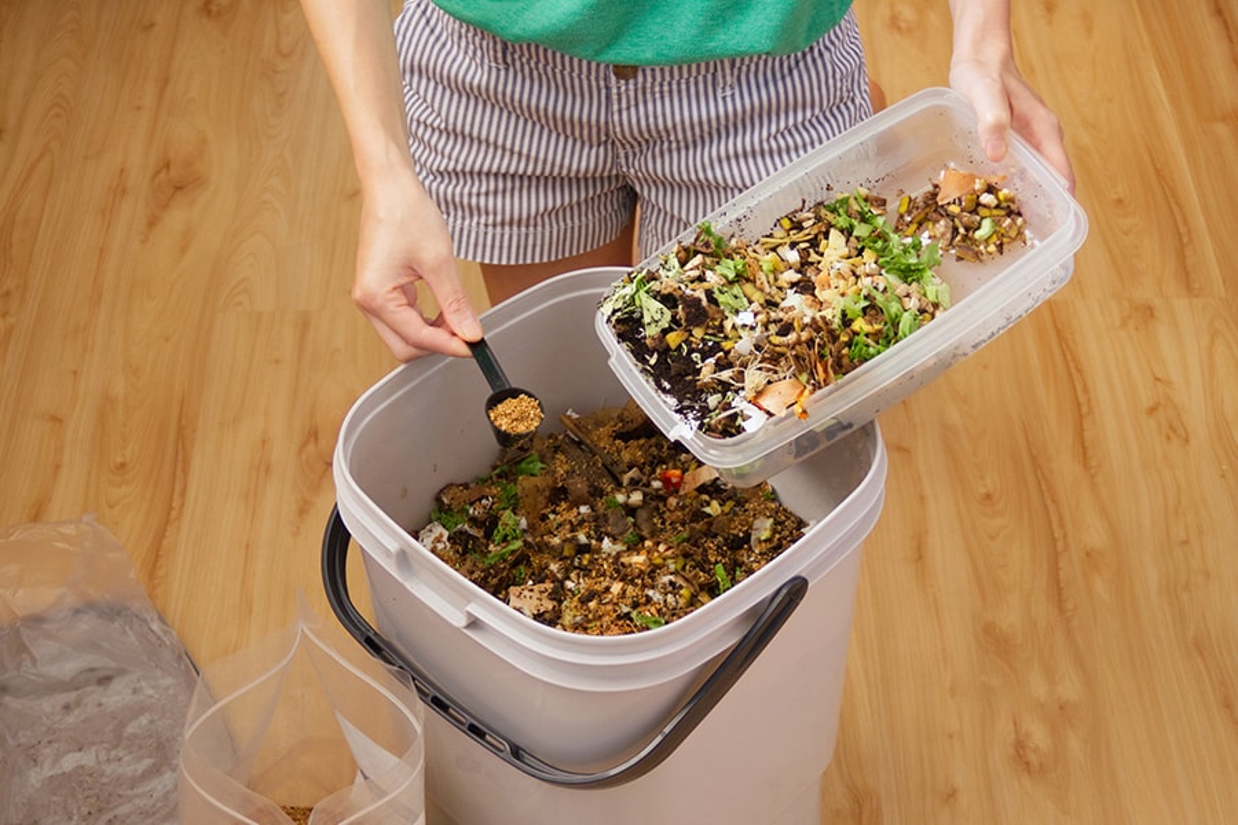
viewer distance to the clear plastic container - 1.26 metres
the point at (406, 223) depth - 1.30 metres
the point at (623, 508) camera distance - 1.38 metres
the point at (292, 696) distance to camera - 1.54 metres
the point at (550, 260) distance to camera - 1.54 metres
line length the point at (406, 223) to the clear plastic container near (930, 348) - 0.33 metres
